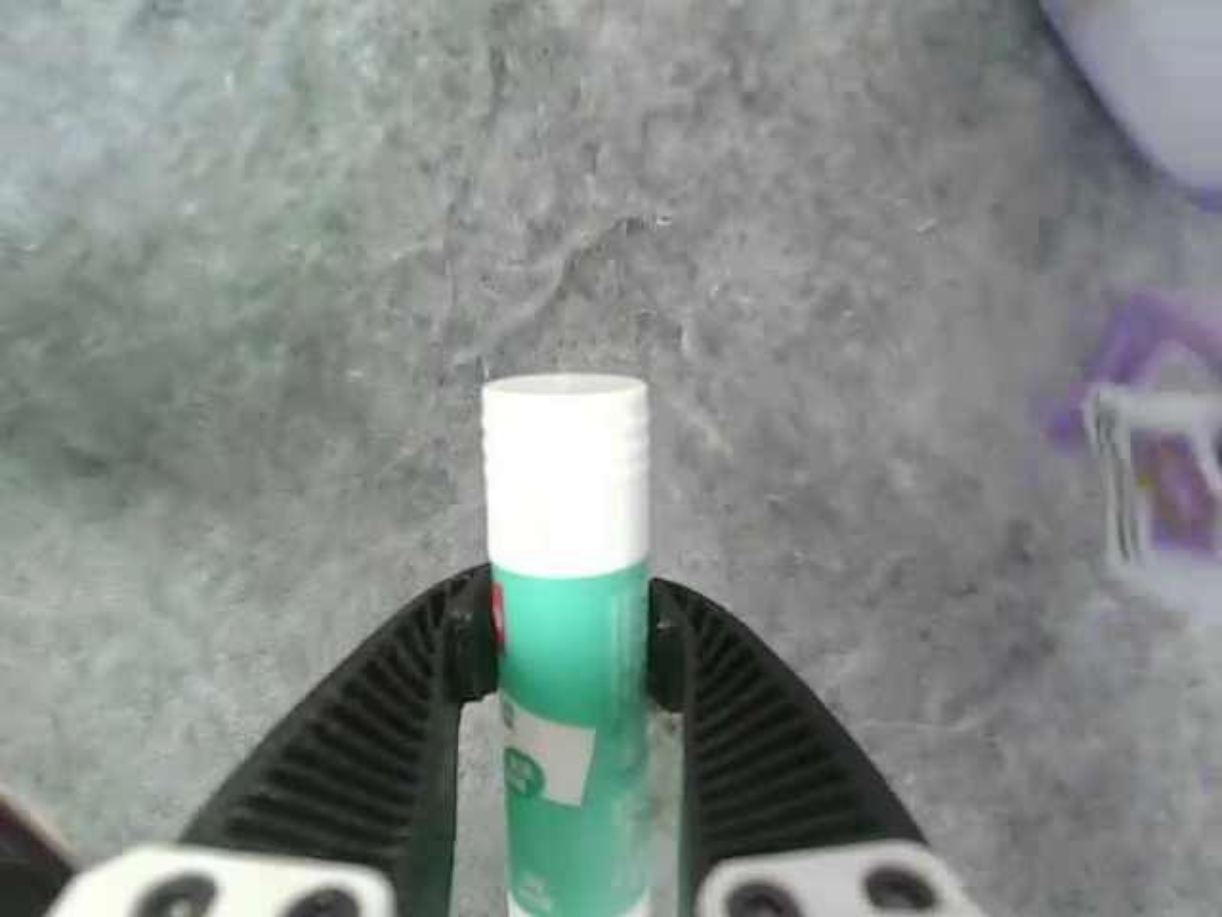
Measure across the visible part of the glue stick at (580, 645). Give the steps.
True size: about 2.0 cm
Opposite edges: (502, 646), (645, 645)
Size in the image = sqrt((645 - 502)^2 + (646 - 645)^2) = 143 px
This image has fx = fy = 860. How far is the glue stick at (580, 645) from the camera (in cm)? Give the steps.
Distance from the camera = focal length * true size / size in the image = 860 * 2.0 / 143 = 12.0 cm
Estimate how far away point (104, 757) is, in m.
0.202
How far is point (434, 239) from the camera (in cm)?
18.6
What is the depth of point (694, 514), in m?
0.199
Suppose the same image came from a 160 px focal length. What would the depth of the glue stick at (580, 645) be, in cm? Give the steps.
Distance from the camera = focal length * true size / size in the image = 160 * 2.0 / 143 = 2.2 cm
